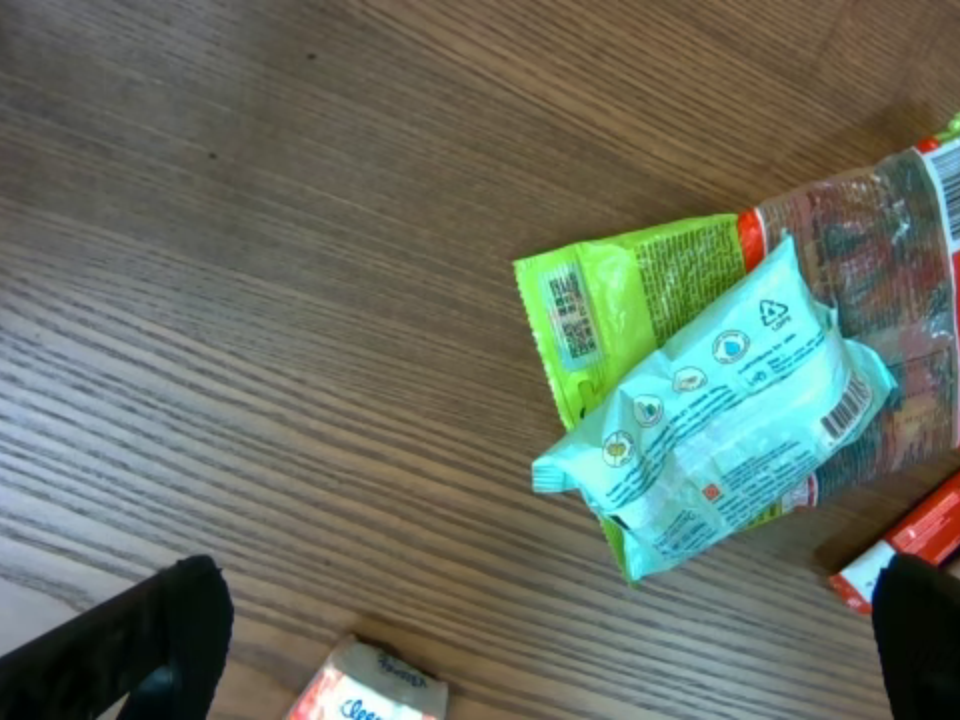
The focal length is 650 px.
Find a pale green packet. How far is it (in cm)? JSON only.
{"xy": [743, 403], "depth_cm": 22.6}
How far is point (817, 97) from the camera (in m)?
0.24
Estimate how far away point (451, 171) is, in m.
0.23
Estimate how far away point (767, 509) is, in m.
0.27
